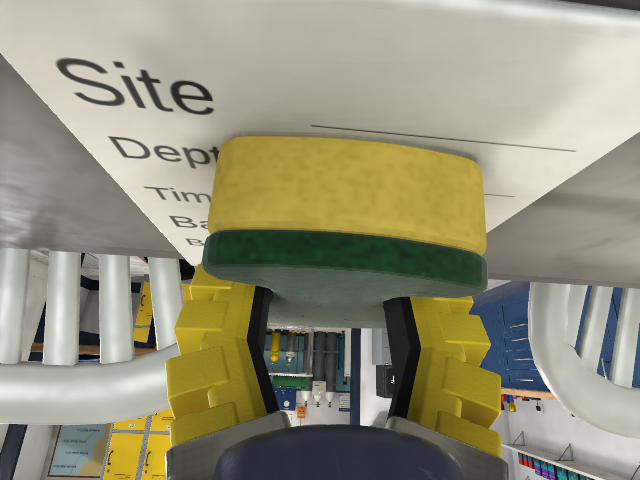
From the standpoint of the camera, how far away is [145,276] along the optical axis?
3.532 meters

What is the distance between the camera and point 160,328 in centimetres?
35.9

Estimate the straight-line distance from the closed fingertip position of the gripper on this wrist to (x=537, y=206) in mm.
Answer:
73

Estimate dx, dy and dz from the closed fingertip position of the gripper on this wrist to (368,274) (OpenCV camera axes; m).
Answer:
(0.007, -0.003, -0.046)

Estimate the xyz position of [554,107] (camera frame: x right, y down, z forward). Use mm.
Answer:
(46, -26, 72)

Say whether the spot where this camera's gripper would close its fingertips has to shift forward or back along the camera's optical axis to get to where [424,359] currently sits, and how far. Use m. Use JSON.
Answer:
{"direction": "back", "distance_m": 0.037}

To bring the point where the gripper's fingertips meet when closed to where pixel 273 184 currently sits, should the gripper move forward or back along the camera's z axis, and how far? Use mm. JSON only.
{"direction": "back", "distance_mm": 44}

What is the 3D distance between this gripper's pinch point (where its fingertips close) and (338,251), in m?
0.050

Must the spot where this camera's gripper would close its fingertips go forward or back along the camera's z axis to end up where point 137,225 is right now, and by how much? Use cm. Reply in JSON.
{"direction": "forward", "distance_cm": 3.5}

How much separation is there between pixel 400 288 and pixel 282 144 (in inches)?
1.68

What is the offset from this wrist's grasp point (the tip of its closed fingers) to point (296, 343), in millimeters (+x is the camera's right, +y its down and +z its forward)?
(-525, 2289, 8012)

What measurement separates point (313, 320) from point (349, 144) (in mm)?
80

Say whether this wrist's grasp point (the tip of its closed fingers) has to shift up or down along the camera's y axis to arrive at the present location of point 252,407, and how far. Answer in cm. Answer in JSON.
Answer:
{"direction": "down", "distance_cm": 2.3}

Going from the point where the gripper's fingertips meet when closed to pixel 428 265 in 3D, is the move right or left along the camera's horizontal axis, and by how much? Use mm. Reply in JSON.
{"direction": "right", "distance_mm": 19}

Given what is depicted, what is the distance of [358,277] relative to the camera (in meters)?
0.078

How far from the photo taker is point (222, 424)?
0.225 ft

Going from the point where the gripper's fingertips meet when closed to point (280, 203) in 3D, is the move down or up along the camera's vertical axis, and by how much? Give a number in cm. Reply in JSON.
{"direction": "up", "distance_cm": 1.8}

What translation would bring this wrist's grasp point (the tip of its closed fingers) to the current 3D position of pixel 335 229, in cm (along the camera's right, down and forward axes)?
(0.0, -1.3, -4.6)

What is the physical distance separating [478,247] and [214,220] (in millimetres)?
58

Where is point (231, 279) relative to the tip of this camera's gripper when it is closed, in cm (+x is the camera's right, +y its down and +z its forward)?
(-2.4, -0.1, -3.6)
